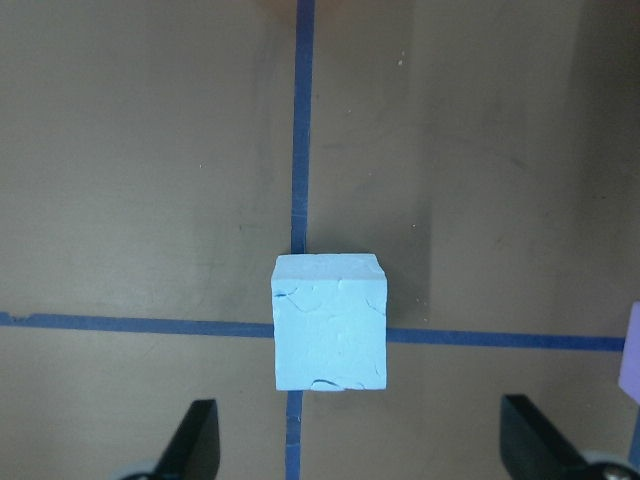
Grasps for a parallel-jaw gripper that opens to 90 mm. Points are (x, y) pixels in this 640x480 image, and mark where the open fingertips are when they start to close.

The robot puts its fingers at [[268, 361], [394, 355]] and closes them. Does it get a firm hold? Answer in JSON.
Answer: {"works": true}

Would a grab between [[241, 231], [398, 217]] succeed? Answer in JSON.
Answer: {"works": false, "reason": "misses"}

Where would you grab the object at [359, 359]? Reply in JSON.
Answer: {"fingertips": [[261, 315], [398, 312]]}

